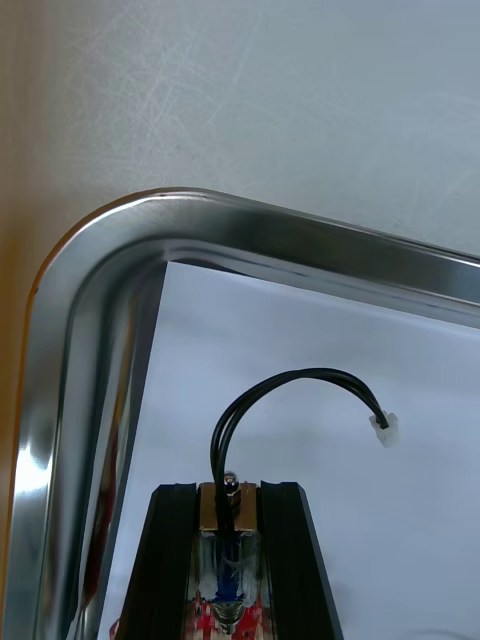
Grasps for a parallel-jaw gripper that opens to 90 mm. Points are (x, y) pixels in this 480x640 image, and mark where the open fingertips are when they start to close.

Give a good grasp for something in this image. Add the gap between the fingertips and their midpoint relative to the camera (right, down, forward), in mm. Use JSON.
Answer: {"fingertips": [[167, 368], [429, 406]], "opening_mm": 89, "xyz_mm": [24, 26, 129]}

